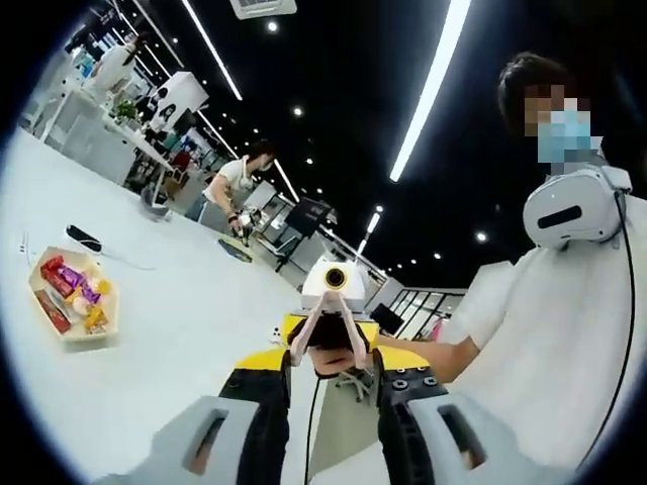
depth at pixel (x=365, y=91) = 82.4 inches
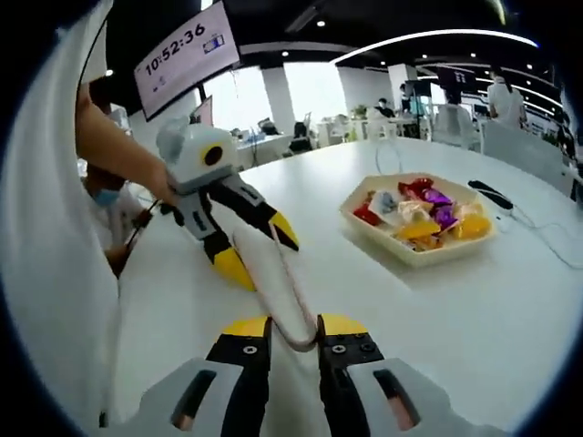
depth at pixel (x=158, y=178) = 8.6 inches
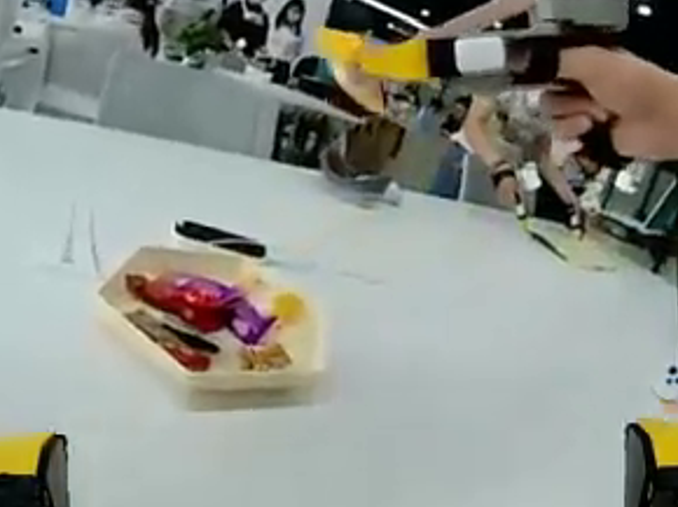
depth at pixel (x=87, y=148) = 30.9 inches
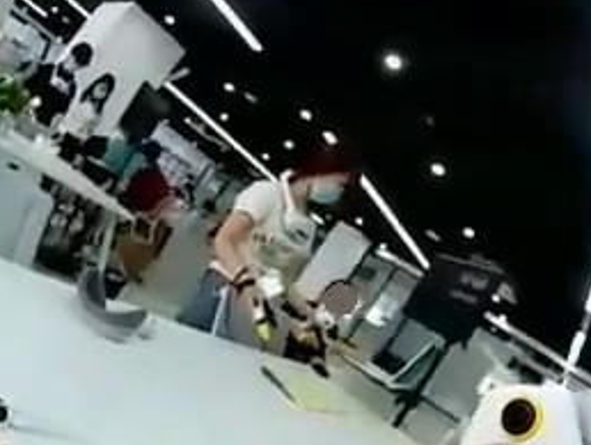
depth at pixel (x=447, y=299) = 80.8 inches
